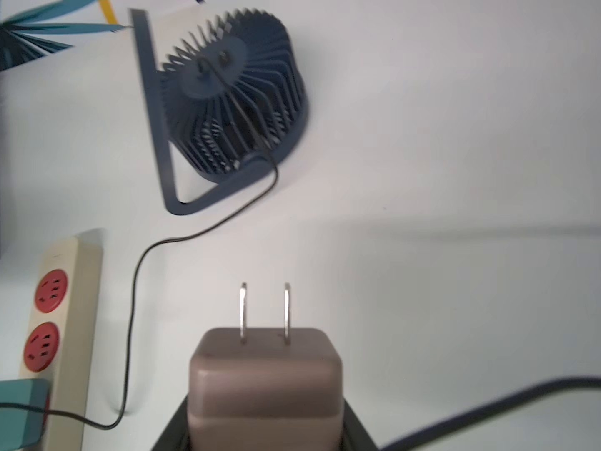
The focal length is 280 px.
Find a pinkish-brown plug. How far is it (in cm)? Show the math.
Pixel: (264, 390)
Edges: (188, 413), (342, 413)
Size in pixels = 342 - 188 = 154 px
Actual size ~ 4.0 cm
Distance = focal length * actual size / size in pixels = 280 * 4.0 / 154 = 7.3 cm
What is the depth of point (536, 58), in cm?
21.1
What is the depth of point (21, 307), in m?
0.299
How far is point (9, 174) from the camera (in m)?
0.398
